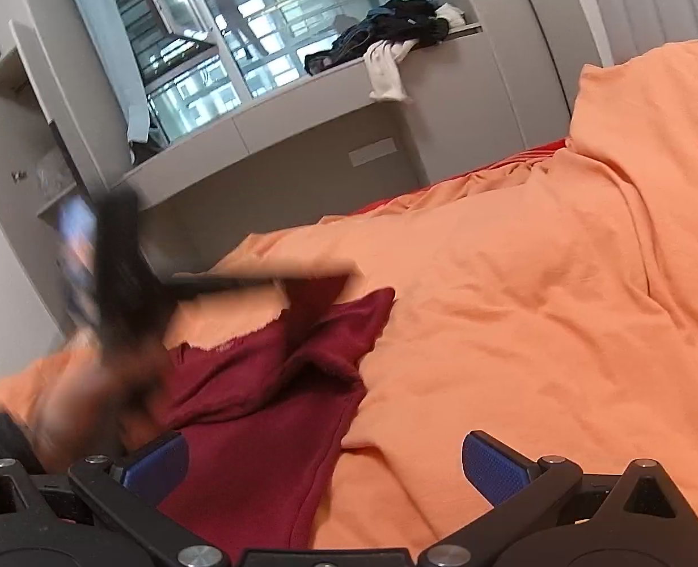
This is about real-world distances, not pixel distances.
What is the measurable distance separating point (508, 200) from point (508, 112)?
139.1 centimetres

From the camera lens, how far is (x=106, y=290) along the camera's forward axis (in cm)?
21.2

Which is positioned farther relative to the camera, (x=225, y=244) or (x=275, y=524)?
(x=225, y=244)

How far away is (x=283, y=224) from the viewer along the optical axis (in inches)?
94.47

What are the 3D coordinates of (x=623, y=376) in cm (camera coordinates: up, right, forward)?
(-6.3, 20.6, 26.3)

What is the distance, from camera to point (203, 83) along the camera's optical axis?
88.71 inches

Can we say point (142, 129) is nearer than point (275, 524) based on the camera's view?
No

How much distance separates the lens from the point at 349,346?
36.6 centimetres

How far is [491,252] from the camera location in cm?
40.4

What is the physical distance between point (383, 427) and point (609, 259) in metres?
0.255

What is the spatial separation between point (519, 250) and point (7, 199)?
228.0 centimetres

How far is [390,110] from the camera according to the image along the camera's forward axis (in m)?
2.014

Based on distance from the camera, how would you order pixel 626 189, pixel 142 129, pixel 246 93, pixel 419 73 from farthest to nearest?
1. pixel 246 93
2. pixel 142 129
3. pixel 419 73
4. pixel 626 189

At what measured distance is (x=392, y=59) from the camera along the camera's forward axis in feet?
4.955

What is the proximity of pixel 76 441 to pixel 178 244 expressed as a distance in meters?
2.181

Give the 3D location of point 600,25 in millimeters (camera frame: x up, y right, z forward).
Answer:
(1183, 1119, 1379)

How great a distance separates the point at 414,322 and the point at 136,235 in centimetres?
24.9

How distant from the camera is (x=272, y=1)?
7.264ft

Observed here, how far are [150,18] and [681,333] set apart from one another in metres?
2.864

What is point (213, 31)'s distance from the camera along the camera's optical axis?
2031 mm

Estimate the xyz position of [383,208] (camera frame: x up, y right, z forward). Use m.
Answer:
(0.208, 0.097, 1.169)

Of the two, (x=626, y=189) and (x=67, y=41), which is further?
(x=67, y=41)

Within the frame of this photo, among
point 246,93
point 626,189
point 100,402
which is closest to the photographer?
point 100,402
